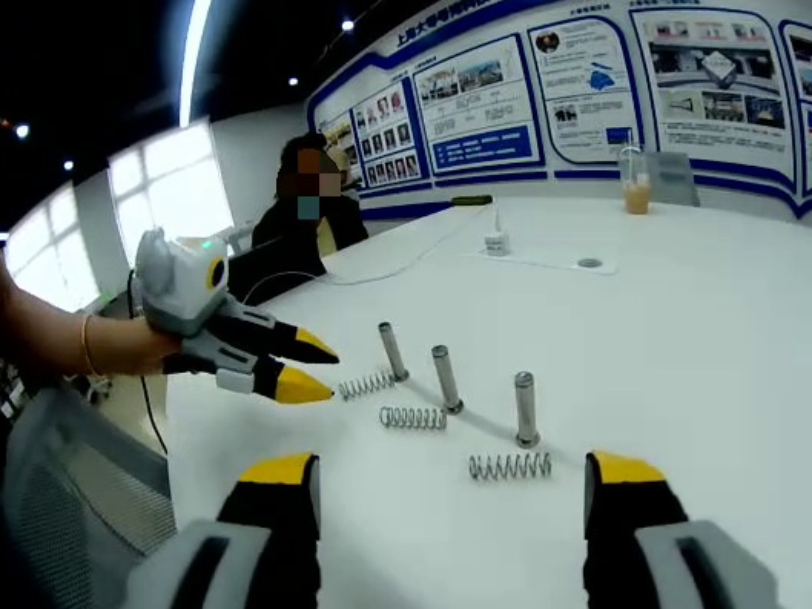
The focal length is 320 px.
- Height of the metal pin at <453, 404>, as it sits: 5.6 centimetres
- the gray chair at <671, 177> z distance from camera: 130.3 centimetres
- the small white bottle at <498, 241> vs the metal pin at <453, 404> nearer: The metal pin
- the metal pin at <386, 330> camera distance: 27.6 centimetres
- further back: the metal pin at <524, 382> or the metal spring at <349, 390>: The metal spring
